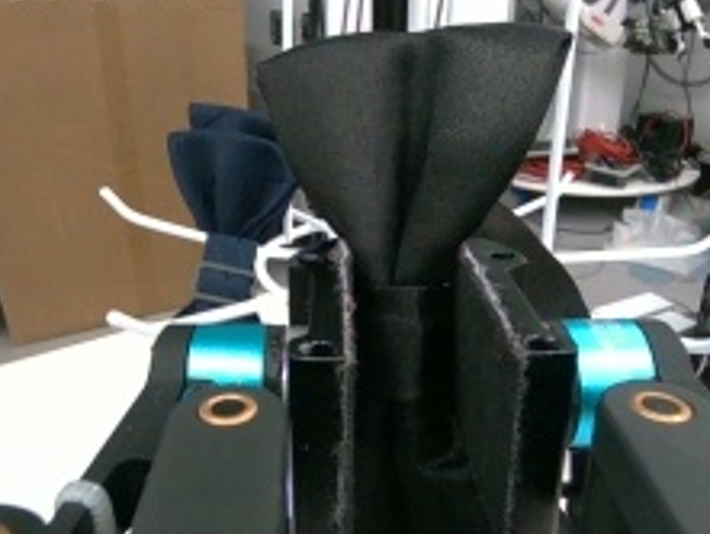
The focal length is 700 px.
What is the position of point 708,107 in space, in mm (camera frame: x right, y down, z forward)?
(1587, -715, 3193)

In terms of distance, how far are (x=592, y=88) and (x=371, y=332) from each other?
3097mm

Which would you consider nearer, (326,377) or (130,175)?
(326,377)

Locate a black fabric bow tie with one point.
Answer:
(416,130)

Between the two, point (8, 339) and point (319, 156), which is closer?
point (319, 156)

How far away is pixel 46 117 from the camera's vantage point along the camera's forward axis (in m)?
1.793

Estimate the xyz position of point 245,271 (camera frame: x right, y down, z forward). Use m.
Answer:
(-0.038, 0.002, 0.239)

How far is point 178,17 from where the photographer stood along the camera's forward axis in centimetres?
188.6

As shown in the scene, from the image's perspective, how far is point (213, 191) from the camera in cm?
24.1

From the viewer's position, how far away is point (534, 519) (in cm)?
7.7

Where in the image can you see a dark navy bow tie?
[229, 210]

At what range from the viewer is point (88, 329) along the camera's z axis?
6.686 ft

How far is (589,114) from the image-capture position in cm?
297.6

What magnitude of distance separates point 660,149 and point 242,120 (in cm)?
311.0

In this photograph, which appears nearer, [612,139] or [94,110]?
[94,110]

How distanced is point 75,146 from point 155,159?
0.222 meters

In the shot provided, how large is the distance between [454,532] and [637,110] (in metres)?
3.630

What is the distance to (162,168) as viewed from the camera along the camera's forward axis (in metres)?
1.993

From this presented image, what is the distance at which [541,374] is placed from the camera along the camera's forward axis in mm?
74
